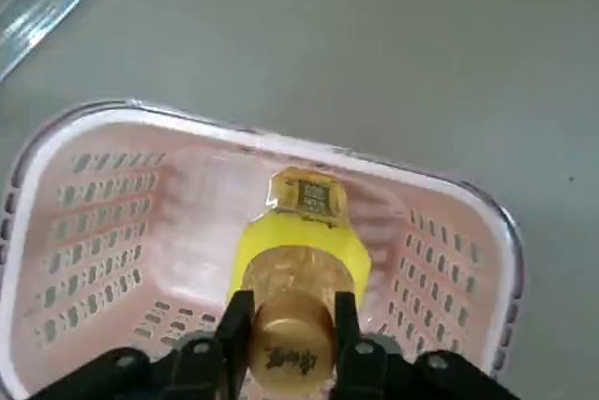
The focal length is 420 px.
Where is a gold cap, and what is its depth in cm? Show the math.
Pixel: (292, 336)
Edge pixels: (292, 291), (292, 395)
Size in the image = 395 - 291 = 104 px
True size ≈ 3.3 cm
Depth = focal length · true size / size in the image = 420 · 3.3 / 104 = 13.3 cm
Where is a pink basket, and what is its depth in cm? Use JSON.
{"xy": [134, 197], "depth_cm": 35.1}
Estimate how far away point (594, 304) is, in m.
0.435
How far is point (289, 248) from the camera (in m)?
0.175
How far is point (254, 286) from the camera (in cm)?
16.1
